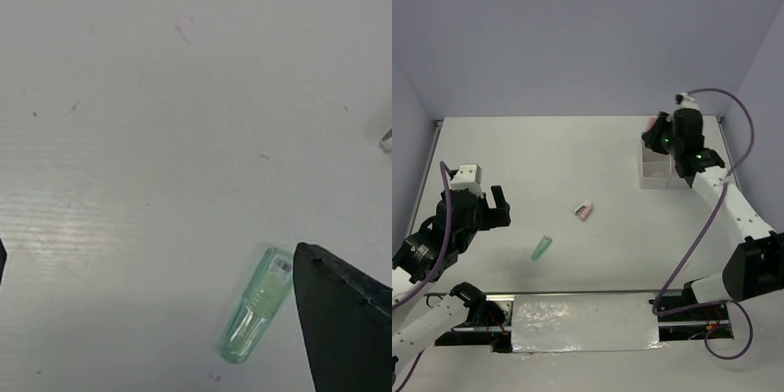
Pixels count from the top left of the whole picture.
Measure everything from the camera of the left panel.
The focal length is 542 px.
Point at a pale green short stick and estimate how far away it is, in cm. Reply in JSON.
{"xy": [256, 304], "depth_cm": 36.8}
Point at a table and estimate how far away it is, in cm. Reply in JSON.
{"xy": [139, 22], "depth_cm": 40.1}
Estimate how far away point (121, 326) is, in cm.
36.4
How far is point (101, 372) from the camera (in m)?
0.358
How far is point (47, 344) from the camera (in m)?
0.356
